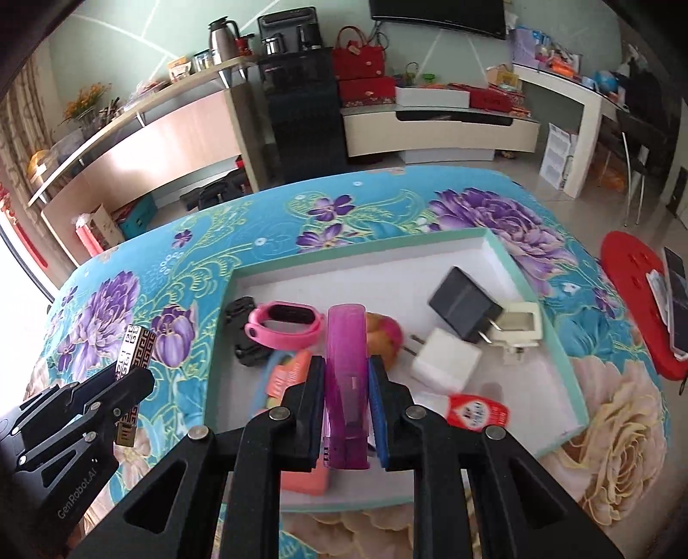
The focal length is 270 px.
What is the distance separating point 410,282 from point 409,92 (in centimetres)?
130.0

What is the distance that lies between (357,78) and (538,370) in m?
1.475

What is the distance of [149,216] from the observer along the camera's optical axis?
53.62 inches

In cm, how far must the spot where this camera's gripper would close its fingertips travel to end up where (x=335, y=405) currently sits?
2.6

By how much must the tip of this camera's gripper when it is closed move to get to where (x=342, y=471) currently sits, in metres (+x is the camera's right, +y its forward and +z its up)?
(-0.001, 0.031, -0.091)

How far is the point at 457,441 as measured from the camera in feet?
0.220

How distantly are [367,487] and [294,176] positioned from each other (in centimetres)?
132.8

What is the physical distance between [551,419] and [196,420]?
0.311 meters

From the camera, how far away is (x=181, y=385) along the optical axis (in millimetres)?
219

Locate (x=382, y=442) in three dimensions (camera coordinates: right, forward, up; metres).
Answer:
(0.012, 0.070, -0.044)

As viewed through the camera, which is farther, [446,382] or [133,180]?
[133,180]

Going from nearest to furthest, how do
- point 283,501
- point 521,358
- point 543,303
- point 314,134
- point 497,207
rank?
point 283,501, point 521,358, point 543,303, point 497,207, point 314,134

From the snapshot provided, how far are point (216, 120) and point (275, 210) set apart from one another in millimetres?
1153

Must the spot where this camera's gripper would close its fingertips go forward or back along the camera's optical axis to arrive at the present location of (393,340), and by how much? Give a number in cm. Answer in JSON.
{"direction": "forward", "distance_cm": 5.9}

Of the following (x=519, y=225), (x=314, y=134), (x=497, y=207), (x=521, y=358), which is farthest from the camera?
(x=314, y=134)

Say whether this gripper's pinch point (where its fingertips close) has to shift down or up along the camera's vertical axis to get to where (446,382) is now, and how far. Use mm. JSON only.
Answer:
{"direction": "down", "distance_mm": 25}

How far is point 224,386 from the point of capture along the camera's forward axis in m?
0.208

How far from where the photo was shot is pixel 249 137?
0.899 meters

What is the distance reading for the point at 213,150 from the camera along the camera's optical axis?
114.9 centimetres

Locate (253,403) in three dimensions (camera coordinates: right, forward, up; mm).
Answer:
(-69, 186, -84)

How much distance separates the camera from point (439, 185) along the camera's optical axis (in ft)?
1.192

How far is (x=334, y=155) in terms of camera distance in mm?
1169

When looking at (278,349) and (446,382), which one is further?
(278,349)

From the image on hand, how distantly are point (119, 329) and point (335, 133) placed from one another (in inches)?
46.62

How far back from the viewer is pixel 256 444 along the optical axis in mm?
62

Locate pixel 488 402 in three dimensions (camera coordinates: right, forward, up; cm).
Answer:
(10.1, 15.3, -7.4)

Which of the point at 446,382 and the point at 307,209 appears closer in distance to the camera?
the point at 446,382
